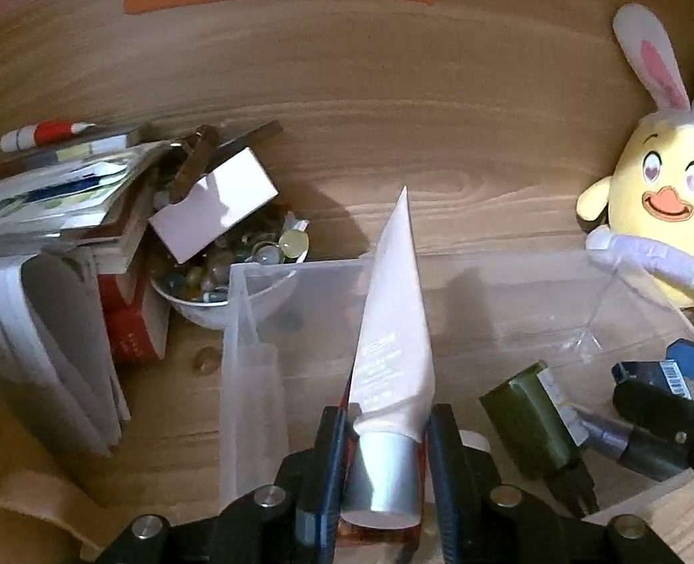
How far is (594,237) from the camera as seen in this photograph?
1.087ft

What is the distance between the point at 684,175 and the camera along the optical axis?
0.783ft

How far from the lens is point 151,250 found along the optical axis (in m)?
0.238

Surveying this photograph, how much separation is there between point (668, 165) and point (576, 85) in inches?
4.20

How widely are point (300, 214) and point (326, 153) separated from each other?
5.4 cm

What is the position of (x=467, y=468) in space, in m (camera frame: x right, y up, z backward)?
(0.026, -0.041, -0.081)

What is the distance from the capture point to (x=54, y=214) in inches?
5.83

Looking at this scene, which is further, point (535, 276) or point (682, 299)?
point (682, 299)

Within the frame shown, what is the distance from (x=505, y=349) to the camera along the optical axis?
0.267 metres

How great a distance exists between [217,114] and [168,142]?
0.048 meters

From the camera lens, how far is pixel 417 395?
0.381 ft

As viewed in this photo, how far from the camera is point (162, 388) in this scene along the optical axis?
0.788 feet

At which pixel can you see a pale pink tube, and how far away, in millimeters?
[396,311], 143 millimeters

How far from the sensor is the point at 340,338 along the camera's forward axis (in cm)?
24.7

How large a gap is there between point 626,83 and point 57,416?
502 mm

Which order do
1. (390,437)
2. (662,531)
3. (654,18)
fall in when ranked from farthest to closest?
(654,18) → (662,531) → (390,437)

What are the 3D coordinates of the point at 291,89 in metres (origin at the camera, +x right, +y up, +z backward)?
(-0.041, 0.134, -0.264)

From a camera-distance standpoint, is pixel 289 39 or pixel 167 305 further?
pixel 167 305
